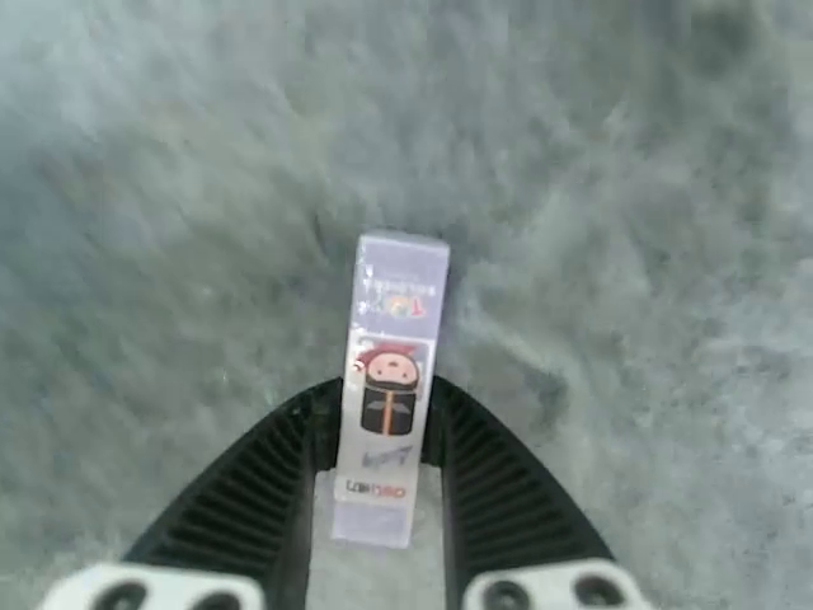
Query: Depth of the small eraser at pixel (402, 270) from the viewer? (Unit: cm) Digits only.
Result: 10.3
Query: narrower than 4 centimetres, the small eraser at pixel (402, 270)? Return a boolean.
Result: true
